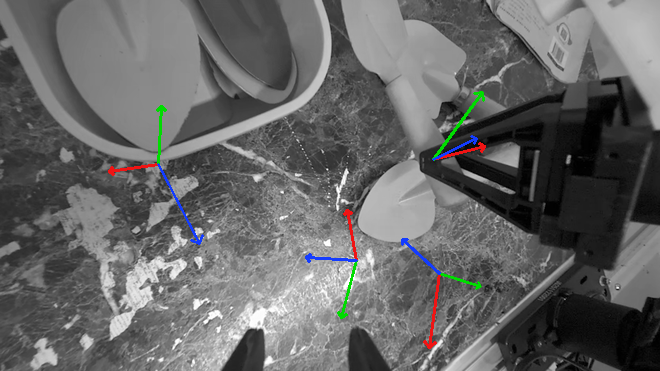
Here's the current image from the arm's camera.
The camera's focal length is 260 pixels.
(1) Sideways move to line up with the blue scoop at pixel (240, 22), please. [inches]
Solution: 1.8 in left
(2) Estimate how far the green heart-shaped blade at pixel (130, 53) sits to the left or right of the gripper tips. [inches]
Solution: 4.0 in left
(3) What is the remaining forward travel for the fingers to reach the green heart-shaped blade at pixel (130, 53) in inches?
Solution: ~4.2 in
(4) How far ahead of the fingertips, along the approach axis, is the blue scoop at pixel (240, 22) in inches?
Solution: ~5.9 in
